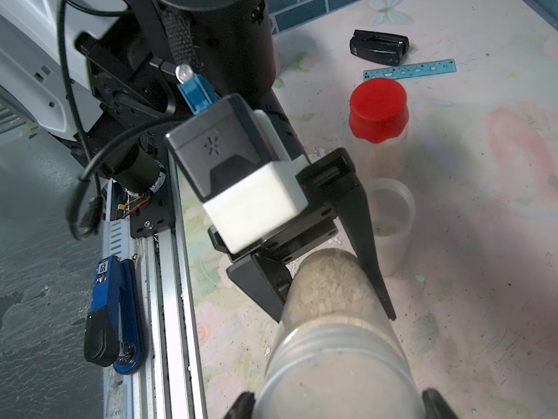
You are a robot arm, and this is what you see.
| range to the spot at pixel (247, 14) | 16.4 cm. |
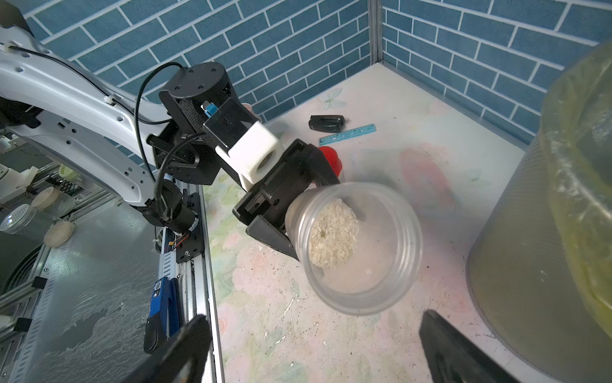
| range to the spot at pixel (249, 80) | 69.1 cm. |
